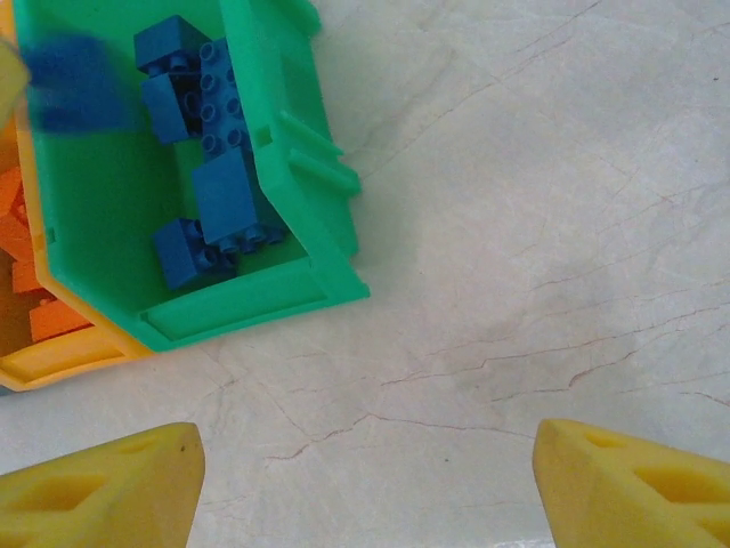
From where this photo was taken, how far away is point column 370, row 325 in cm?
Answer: 21.6
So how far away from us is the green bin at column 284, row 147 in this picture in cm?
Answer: 15.2
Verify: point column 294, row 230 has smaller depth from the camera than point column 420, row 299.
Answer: Yes
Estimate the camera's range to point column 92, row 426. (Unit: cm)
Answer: 29.6
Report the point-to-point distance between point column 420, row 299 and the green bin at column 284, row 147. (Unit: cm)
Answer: 9.4
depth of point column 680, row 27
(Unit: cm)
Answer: 16.7
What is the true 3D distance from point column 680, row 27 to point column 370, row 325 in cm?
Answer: 17.2
